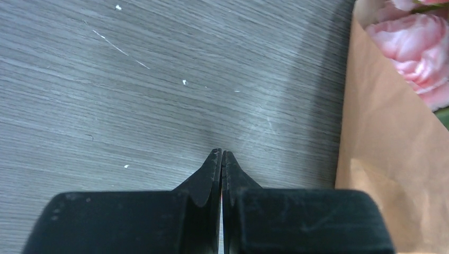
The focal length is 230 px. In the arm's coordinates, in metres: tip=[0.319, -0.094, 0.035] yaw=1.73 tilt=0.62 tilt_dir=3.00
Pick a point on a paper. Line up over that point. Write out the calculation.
Paper: pixel (393, 160)
Spot straight below the gripper: (214, 144)
Gap right in the picture ≈ 0.087 m
Gap up in the picture ≈ 0.008 m (measured parallel to the ground, though from here the point appears below the landing spot)
Picture right, in the arm's axes = (cos(yaw), sin(yaw)) = (cos(1.73), sin(1.73)) = (-0.159, 0.987)
Picture up, in the arm's axes = (-sin(yaw), cos(yaw)) = (-0.987, -0.159)
Move = gap right × picture right + gap up × picture up = 0.087 × (-0.159, 0.987) + 0.008 × (-0.987, -0.159) = (-0.022, 0.085) m
Goal = tip + move = (0.319, -0.094) + (-0.022, 0.085) = (0.297, -0.009) m
Length of the move = √((-0.022)² + 0.085²) = 0.088 m
Lined up before moving (within 0.02 m)? 0.088 ≥ 0.02, so no
